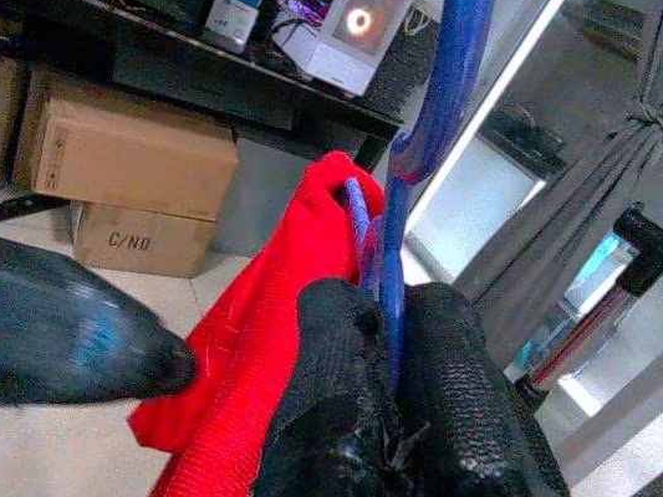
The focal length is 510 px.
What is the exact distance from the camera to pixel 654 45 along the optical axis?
934 mm

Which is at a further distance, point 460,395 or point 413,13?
point 413,13

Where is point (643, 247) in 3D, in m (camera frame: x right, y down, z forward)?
(0.255, -0.001, 0.397)

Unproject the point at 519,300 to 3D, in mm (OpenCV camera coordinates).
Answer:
(442, 121, 1155)

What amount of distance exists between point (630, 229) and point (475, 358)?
0.410 metres

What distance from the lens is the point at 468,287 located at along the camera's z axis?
1264 mm

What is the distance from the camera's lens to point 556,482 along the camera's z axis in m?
0.060

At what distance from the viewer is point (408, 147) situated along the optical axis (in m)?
0.073

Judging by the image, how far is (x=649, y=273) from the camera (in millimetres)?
393

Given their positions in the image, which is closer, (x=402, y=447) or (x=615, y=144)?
(x=402, y=447)

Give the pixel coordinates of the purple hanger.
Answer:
[444,73]

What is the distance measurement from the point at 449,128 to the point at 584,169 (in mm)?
1168

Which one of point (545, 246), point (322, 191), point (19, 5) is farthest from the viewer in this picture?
point (545, 246)

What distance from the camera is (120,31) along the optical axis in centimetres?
98.8

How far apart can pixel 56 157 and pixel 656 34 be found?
4.082 ft

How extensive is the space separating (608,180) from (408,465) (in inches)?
45.56

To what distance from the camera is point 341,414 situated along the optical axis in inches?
2.37

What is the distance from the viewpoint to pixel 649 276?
393 millimetres
